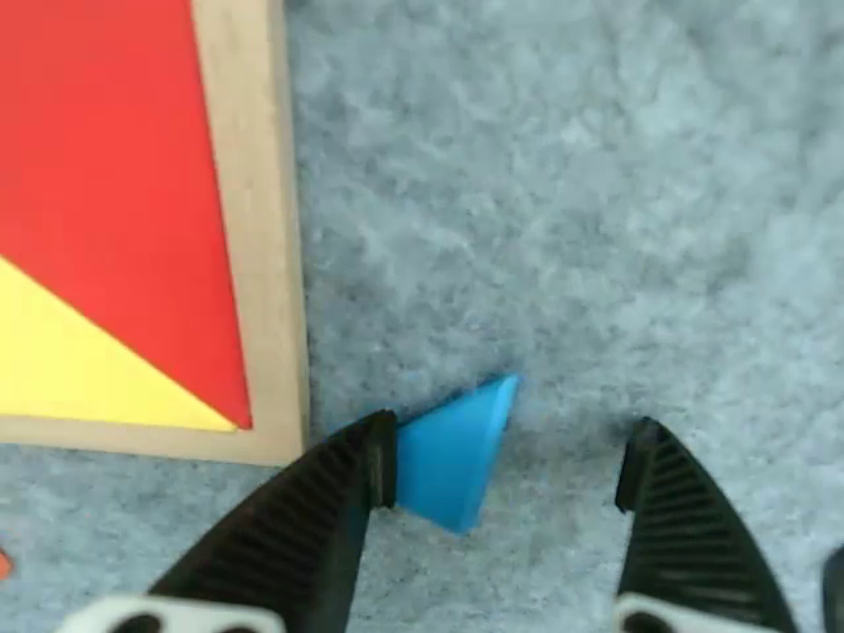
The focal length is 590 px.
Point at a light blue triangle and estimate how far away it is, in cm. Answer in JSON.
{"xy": [454, 449], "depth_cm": 11.2}
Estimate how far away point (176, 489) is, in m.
0.138
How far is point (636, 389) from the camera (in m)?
0.114
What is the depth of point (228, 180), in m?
0.085
